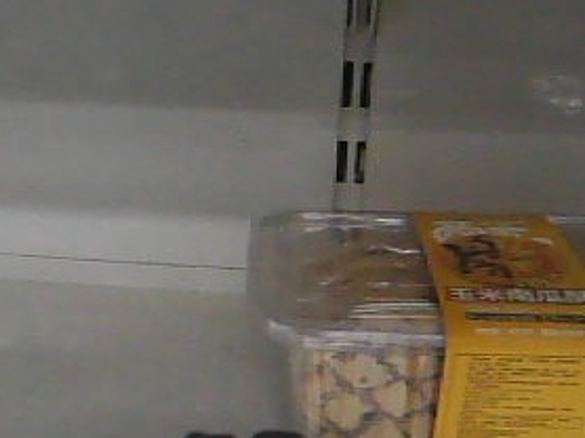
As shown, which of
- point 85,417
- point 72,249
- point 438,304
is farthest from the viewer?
point 72,249

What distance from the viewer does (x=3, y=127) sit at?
0.660 meters

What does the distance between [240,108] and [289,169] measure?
49mm

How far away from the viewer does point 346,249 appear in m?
0.538

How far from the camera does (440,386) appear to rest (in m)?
0.455

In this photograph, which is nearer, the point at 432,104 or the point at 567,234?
the point at 567,234

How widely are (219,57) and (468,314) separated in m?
0.256

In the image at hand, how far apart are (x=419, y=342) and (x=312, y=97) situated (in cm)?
23.0

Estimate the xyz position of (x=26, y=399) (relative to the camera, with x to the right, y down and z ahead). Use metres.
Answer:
(-0.143, 0.097, 0.553)

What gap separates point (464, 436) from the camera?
46.8cm

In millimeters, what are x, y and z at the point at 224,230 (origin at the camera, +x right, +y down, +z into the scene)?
(-44, 8, 673)

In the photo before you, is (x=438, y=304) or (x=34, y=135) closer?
(x=438, y=304)

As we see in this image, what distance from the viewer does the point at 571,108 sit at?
2.040ft

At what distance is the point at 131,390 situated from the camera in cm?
56.5

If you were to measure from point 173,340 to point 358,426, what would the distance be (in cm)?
17.2

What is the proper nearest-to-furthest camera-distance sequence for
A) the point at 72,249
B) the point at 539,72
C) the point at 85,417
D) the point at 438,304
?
the point at 438,304
the point at 85,417
the point at 539,72
the point at 72,249

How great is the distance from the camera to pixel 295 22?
61.8 cm

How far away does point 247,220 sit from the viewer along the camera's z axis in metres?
0.669

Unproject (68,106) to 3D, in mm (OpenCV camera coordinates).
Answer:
(-141, -71, 651)

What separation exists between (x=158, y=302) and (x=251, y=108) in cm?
13.8

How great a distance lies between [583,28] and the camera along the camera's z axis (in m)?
0.603

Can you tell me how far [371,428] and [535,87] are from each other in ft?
0.805
